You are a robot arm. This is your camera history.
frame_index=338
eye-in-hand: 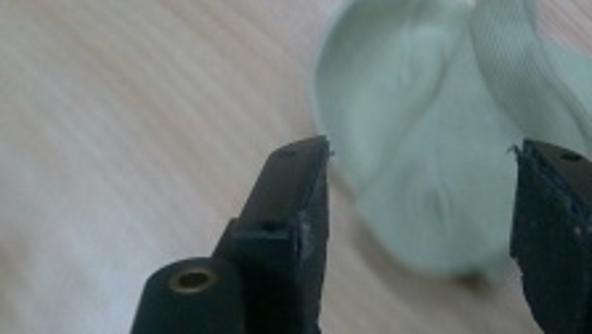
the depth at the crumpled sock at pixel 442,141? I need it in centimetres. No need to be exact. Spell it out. eighteen centimetres
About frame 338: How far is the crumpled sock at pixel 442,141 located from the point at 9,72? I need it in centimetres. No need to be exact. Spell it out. fifteen centimetres
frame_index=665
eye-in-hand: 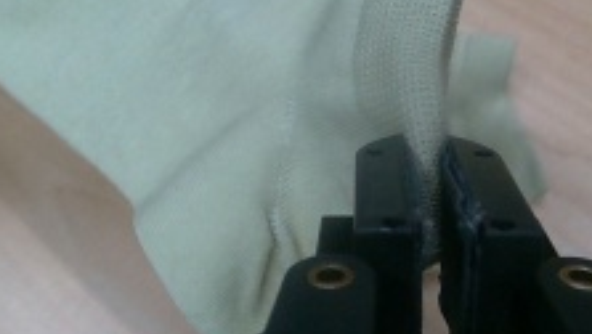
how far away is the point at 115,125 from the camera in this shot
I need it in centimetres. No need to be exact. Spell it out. fifteen centimetres
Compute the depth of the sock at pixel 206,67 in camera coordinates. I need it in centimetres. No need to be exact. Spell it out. fourteen centimetres
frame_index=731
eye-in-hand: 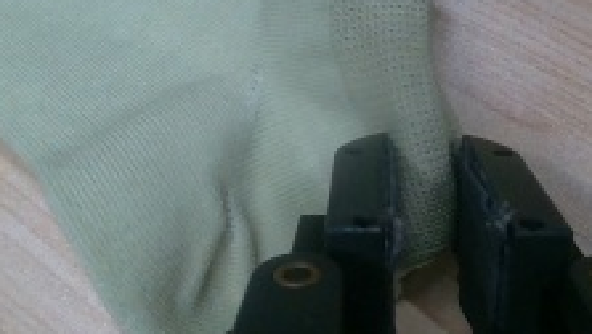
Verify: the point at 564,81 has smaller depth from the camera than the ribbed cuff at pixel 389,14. no
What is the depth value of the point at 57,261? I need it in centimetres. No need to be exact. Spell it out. thirteen centimetres
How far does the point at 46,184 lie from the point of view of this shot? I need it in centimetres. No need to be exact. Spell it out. eleven centimetres
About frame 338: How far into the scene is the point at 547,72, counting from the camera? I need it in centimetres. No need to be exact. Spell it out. sixteen centimetres
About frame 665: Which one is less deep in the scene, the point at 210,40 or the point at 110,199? the point at 210,40
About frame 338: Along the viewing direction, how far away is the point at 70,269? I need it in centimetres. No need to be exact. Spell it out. nineteen centimetres
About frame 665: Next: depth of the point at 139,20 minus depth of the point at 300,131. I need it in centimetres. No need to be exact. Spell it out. four centimetres
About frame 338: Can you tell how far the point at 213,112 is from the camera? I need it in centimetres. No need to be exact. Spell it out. twenty centimetres
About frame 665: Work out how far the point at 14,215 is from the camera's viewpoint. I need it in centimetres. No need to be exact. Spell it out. twenty-three centimetres
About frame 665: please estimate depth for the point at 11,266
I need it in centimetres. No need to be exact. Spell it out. twenty-two centimetres
